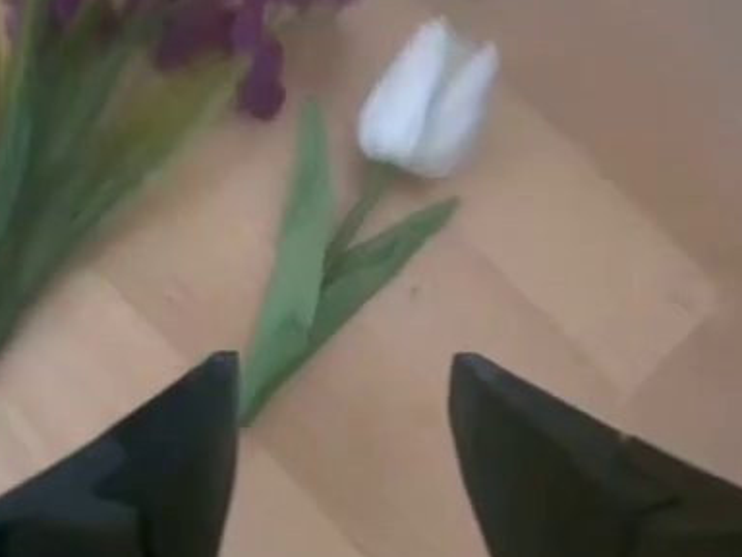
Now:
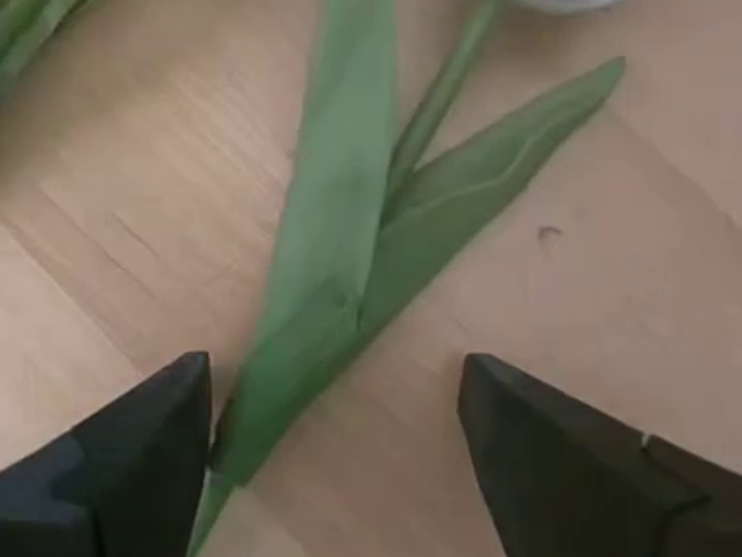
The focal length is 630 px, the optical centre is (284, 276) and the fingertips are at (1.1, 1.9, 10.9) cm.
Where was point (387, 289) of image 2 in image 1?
[325, 322]
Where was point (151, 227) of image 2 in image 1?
[194, 284]
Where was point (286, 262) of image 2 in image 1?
[272, 306]
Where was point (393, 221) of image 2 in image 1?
[329, 284]
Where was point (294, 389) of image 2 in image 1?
[270, 377]
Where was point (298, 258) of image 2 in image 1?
[276, 303]
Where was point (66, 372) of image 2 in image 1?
[145, 366]
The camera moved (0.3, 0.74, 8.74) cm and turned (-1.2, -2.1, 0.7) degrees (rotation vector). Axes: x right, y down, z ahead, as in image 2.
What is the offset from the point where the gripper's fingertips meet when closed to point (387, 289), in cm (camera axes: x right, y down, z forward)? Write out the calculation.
Same point in image 1: (325, 322)
Lens distortion: small
Corrected for the turn = (325, 322) rotated by (1.2, 2.1, -0.7) degrees = (349, 308)
Shift in x = 349 - 387 = -38 px
Pixels from centre = 349 - 284 = 65 px
Depth = (focal length * move right - pixels from centre * move ahead) / shift = (630 * 0.3 - 65 * 8.74) / (-38) = (189 - 568.1) / (-38) = -379.1 / (-38) = 10.0 cm
Right of the camera = (x - centre x) * depth / focal length = (387 - 284) * 10.0 / 630 = 1.6 cm
Down from the camera = (y - centre y) * depth / focal length = (289 - 276) * 10.0 / 630 = 0.2 cm
Offset = (right, down, depth) - fingertips = (1.6, 0.2, 10.0) - (1.1, 1.9, 10.9) = (0.5, -1.7, -0.9) cm
Between the fingers? no
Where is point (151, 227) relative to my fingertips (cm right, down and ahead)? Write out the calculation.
Same point in image 1: (194, 284)
Lens distortion: small
Corrected for the turn = (194, 284) rotated by (1.2, 2.1, -0.7) degrees = (217, 272)
Shift in x = 217 - 151 = 66 px
Pixels from centre = 217 - 284 = -67 px
Depth = (focal length * move right - pixels from centre * move ahead) / shift = (630 * 0.3 - (-67) * 8.74) / 66 = (189 - (-585.58)) / 66 = 774.58 / 66 = 11.7 cm
Right of the camera = (x - centre x) * depth / focal length = (151 - 284) * 11.7 / 630 = -2.5 cm
Down from the camera = (y - centre y) * depth / focal length = (227 - 276) * 11.7 / 630 = -0.9 cm
Offset = (right, down, depth) - fingertips = (-2.5, -0.9, 11.7) - (1.1, 1.9, 10.9) = (-3.6, -2.8, 0.8) cm
Between the fingers? no
